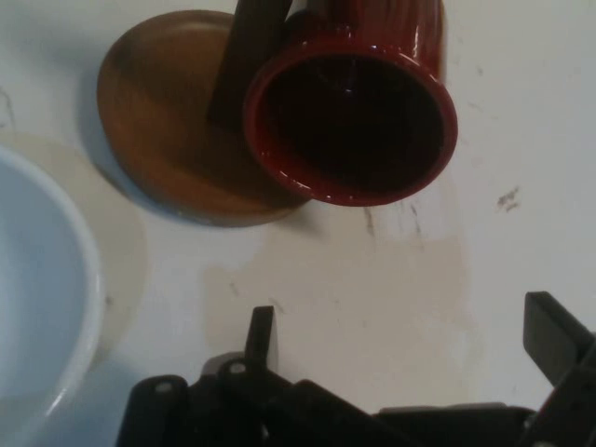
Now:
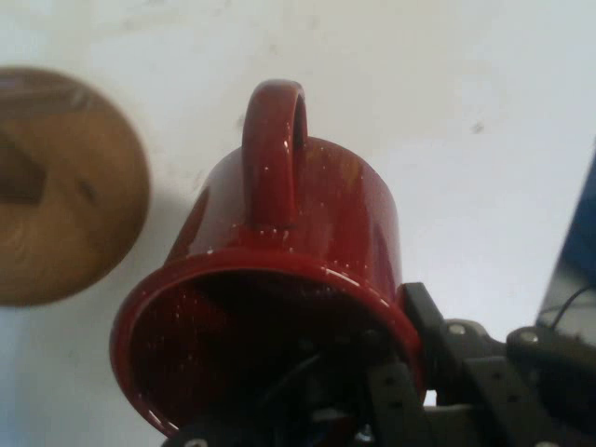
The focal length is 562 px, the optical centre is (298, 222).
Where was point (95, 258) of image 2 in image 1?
[268, 195]
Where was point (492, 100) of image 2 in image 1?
out of view
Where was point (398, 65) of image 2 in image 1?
[535, 127]
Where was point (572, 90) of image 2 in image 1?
out of view
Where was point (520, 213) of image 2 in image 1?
out of view
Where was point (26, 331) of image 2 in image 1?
[178, 252]
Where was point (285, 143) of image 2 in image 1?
out of view
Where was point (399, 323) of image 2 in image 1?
moved
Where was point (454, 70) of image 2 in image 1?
[582, 145]
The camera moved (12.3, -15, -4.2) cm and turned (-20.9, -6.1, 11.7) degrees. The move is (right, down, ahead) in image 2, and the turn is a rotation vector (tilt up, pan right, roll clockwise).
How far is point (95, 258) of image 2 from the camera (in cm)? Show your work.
In image 1: (268, 195)
Lens distortion: small
Corrected for the turn = (268, 195) rotated by (20.9, 6.1, -11.7) degrees = (301, -22)
Parallax in y = -22 - 258 = -280 px
Pixels from centre = -22 - 222 = -244 px
Depth = (focal length × move down - pixels from centre × move ahead) / parallax = (562 × (-15) - (-244) × (-4.2)) / (-280) = (-8430 - 1024.8) / (-280) = -9454.8 / (-280) = 33.8 cm
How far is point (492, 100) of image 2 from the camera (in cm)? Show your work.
In image 1: out of view, so can't triangulate
Depth by eye ≈ 40.7 cm
